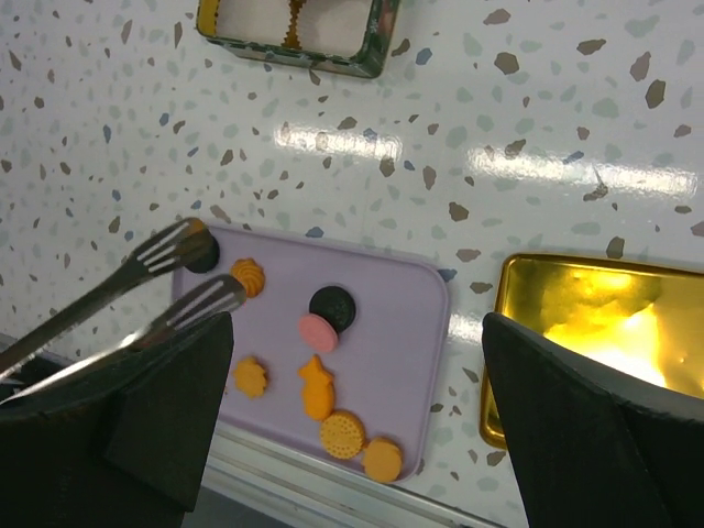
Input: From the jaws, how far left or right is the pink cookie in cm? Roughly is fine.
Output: About 4 centimetres left, I think.
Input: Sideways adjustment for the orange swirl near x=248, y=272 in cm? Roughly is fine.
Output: It comes to 12 centimetres left.
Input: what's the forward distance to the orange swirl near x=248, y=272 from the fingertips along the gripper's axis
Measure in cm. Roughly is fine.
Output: 20 centimetres along the approach axis.
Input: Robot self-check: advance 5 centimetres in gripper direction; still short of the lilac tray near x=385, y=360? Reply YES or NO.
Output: YES
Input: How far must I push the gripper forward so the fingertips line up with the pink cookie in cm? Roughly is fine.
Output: Around 14 centimetres to go.
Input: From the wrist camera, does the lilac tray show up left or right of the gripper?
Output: Easy: right.
